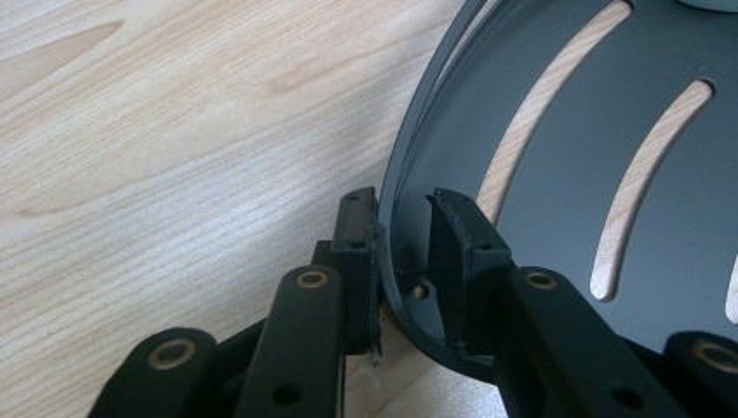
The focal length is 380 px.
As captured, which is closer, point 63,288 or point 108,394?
point 108,394

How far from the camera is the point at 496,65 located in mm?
121

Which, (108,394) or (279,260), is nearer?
(108,394)

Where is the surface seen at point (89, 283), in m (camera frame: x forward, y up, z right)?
(0.118, -0.023, -0.088)

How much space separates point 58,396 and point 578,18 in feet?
0.691

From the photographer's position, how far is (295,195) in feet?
0.405

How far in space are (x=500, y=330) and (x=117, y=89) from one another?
0.145m

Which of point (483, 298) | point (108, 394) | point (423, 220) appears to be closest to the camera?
point (108, 394)

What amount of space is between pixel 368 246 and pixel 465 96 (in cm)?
6.3

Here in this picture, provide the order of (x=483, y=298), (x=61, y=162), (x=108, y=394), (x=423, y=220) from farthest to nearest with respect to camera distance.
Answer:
1. (x=61, y=162)
2. (x=423, y=220)
3. (x=483, y=298)
4. (x=108, y=394)

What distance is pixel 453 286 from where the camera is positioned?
0.080 meters

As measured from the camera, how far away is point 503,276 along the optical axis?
7.5 cm

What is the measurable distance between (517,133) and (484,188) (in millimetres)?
24

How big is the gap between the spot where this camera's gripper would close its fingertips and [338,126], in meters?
0.044

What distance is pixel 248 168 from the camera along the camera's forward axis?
0.412ft

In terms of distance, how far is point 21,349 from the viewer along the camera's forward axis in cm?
11.3

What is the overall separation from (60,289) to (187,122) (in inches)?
2.59

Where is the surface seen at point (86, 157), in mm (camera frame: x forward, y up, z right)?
(127, 18, -96)

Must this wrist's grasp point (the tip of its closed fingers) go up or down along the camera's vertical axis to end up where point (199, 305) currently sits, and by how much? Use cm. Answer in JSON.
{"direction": "down", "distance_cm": 2.2}

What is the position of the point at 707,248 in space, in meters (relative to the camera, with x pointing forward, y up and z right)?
(0.118, -0.012, 0.106)

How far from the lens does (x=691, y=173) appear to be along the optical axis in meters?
0.123

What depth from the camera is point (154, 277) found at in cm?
11.8

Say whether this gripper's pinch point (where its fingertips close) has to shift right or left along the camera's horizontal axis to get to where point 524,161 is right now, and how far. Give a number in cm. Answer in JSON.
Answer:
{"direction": "right", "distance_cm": 4.2}

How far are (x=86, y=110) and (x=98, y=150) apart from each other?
0.016m

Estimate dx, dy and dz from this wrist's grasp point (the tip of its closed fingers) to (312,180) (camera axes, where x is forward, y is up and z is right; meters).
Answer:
(0.011, 0.017, -0.028)

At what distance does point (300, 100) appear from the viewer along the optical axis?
13.1cm

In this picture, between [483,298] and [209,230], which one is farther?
[209,230]
